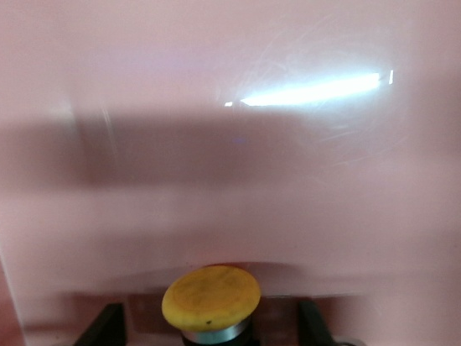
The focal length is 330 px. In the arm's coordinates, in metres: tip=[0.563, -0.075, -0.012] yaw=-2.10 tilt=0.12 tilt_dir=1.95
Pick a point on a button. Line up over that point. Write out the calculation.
Button: pixel (213, 323)
Going straight down, the gripper lands at: (212, 321)
Gap right in the image ≈ 0.007 m
Gap up in the image ≈ 0.026 m
Image right, in the arm's axes = (cos(yaw), sin(yaw)) = (cos(-2.10), sin(-2.10)) = (-0.505, -0.863)
Image up, in the arm's axes = (-sin(yaw), cos(yaw)) = (0.863, -0.505)
Move = gap right * image right + gap up * image up = 0.007 * (-0.505, -0.863) + 0.026 * (0.863, -0.505) = (0.019, -0.019) m
Goal = tip + move = (0.563, -0.075) + (0.019, -0.019) = (0.582, -0.094) m
Distance to move = sqrt(0.019^2 + (-0.019)^2) = 0.027 m
Lined up to begin with (within 0.02 m)? 0.027 >= 0.02, so no
